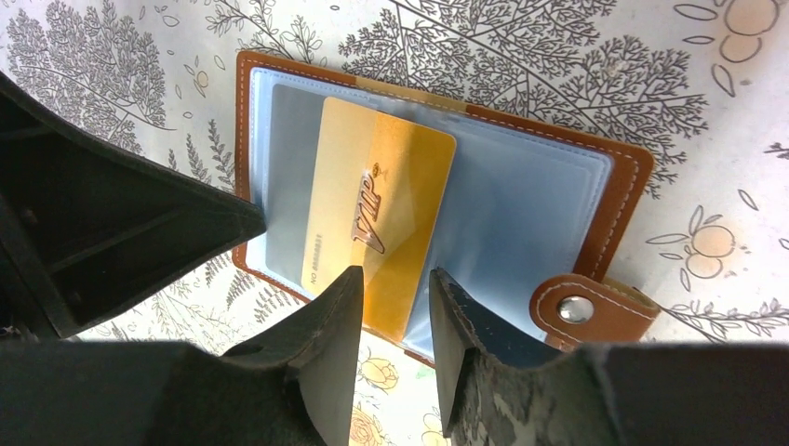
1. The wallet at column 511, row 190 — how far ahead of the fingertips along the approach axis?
approx. 1.0 cm
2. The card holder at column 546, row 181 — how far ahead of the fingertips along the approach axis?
approx. 0.8 cm
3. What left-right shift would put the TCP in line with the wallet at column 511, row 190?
3.7 cm to the right
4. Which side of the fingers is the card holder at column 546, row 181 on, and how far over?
4.6 cm to the right
